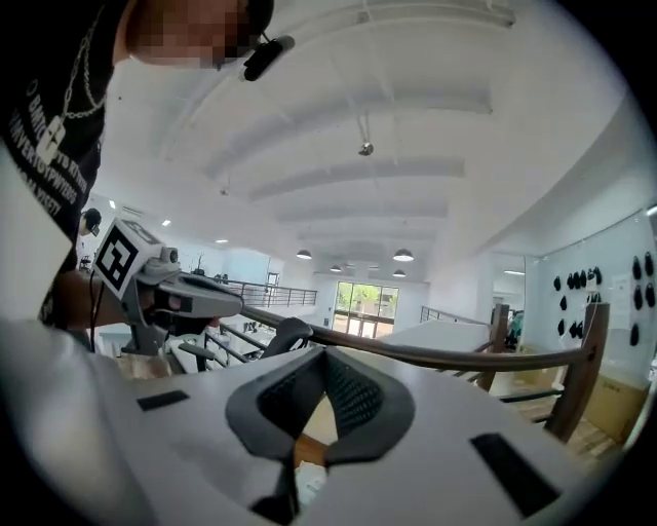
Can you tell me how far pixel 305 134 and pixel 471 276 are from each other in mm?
4017

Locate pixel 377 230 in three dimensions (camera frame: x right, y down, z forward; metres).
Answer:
(1.647, -1.236, 5.075)

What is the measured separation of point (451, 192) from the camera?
2.835m

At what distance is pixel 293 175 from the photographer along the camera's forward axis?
328.9cm

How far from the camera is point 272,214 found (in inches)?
199.32

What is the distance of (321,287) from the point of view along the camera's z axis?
6.540m

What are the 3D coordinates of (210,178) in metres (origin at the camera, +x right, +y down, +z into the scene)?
(-3.038, -2.292, 3.121)

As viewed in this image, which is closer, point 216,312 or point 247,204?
point 216,312

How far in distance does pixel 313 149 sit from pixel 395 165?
163.5 centimetres

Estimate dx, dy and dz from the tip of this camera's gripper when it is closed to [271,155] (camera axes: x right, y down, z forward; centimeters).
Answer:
(-116.0, -232.6, 256.4)

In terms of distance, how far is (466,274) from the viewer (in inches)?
104.60

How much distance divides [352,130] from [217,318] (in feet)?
9.764

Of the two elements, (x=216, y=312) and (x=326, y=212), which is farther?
(x=326, y=212)

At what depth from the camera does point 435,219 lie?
3784mm

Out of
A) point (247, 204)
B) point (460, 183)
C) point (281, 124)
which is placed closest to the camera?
point (281, 124)

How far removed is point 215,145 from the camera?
2.175 m

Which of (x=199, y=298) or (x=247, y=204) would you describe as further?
(x=247, y=204)

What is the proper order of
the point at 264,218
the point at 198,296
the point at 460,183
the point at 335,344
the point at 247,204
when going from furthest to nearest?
the point at 264,218
the point at 247,204
the point at 460,183
the point at 335,344
the point at 198,296

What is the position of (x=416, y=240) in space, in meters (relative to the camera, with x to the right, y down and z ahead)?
(3.079, -0.919, 5.014)

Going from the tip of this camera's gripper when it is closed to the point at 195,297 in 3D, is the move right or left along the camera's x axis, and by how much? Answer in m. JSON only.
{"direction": "left", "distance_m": 0.150}

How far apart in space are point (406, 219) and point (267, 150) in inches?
153.66

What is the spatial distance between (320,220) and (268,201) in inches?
67.97

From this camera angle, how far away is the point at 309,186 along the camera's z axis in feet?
11.484

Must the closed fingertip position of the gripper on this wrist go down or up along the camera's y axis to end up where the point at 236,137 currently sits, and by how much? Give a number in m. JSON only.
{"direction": "up", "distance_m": 2.421}

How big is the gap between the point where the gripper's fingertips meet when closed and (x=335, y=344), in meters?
0.680

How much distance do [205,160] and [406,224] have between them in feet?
18.249

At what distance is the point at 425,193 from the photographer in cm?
311.7
